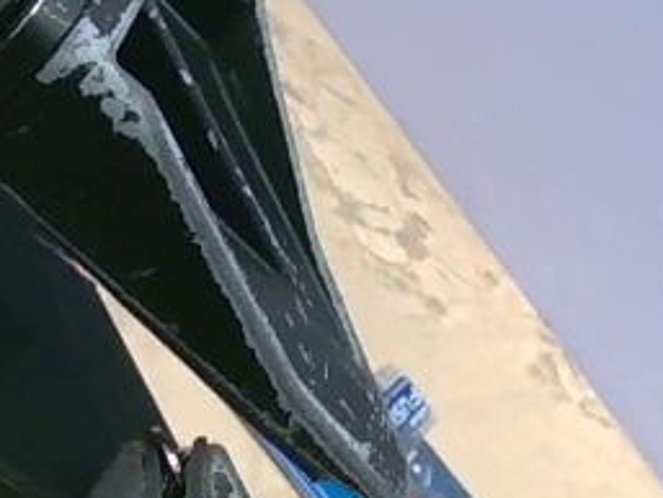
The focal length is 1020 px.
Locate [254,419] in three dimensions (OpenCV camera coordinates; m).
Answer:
(-0.011, 0.024, 0.140)

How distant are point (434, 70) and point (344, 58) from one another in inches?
2.67

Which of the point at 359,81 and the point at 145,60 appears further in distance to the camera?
the point at 359,81

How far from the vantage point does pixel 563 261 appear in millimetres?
708

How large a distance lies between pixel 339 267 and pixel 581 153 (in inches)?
7.72

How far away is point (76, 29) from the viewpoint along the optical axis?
113 millimetres

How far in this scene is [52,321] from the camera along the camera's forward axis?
6.71 inches

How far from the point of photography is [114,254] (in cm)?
12.5

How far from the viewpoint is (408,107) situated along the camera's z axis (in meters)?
0.745

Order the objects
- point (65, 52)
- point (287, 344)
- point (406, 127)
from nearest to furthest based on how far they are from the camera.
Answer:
point (65, 52) → point (287, 344) → point (406, 127)

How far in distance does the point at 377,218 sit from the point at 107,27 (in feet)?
1.765

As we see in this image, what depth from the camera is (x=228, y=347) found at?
13.3 cm

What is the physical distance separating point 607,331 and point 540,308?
0.153 ft

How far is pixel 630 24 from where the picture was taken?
0.659 meters

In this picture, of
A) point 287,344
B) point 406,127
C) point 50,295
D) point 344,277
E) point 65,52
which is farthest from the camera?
point 406,127

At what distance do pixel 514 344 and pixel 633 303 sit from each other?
0.083 m

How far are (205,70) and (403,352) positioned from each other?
17.09 inches

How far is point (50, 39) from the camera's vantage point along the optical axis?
0.110 m

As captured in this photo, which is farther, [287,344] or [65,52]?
[287,344]

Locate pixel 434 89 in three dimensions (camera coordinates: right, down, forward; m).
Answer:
(0.068, -0.109, 0.732)

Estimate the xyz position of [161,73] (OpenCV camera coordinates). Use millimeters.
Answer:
(-24, -25, 144)

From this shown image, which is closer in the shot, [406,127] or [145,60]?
[145,60]

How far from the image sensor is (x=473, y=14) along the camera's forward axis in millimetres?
708
